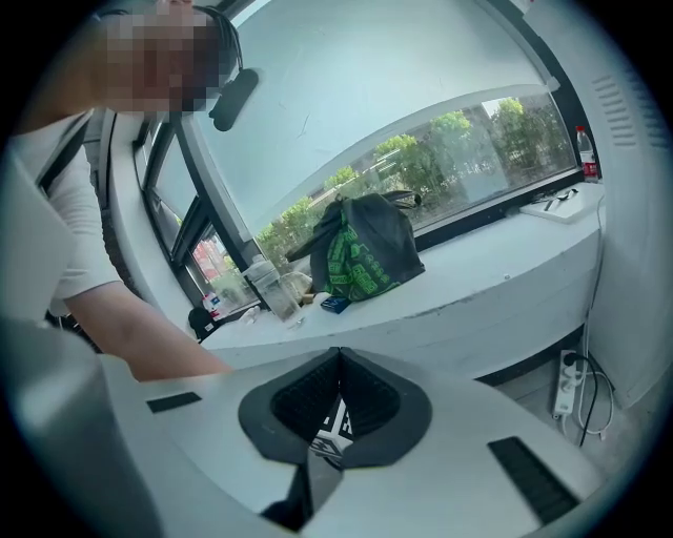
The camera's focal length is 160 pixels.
- Between the surface at (x=270, y=337) and the counter at (x=473, y=273), which is at greater depth?
- The surface at (x=270, y=337)
- What's the distance from my viewpoint to the surface at (x=413, y=314)?
- Roughly 0.281 m
- I'd like to know the distance between the surface at (x=244, y=359) and the surface at (x=197, y=275).
- Roughly 1.003 m
- In three-dimensional space, how far apart are the surface at (x=413, y=314) and the counter at (x=473, y=273)?
- Roughly 0.160 m
- I want to know how far the surface at (x=244, y=359) is from the camera.
- Roughly 0.566 m
- Tell me which of the surface at (x=415, y=301) and the surface at (x=197, y=275) is more distant from the lens.
- The surface at (x=197, y=275)
